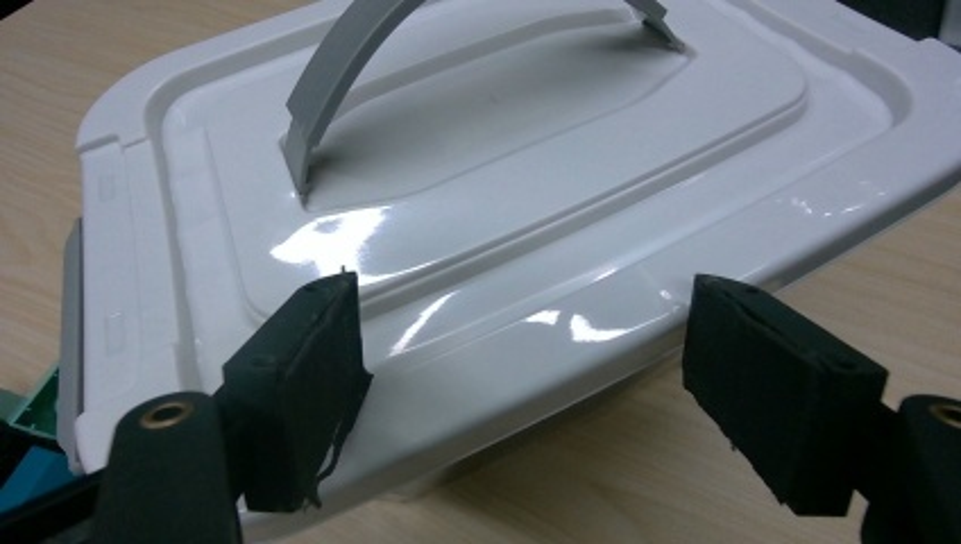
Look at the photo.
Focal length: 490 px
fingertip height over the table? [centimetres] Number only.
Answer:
12.9
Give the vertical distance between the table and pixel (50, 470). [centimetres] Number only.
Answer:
3.1
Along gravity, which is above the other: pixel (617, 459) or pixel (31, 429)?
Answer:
pixel (31, 429)
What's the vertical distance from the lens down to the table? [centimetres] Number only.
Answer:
22.7
